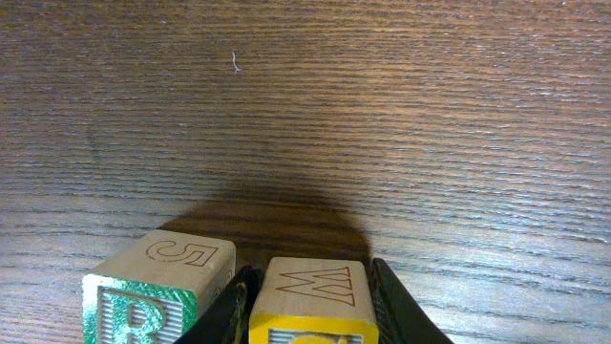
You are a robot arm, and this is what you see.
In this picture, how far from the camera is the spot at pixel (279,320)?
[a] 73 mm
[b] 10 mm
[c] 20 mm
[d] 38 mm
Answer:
[a]
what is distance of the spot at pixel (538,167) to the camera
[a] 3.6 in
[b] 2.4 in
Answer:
[a]
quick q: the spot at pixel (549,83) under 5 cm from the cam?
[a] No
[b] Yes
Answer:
[a]
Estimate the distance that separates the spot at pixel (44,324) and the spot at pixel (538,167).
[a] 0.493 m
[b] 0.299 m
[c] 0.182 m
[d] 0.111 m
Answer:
[c]
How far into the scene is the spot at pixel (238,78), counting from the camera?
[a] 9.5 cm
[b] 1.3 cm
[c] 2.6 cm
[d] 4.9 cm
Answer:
[a]
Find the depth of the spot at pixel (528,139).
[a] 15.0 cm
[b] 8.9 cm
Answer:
[b]
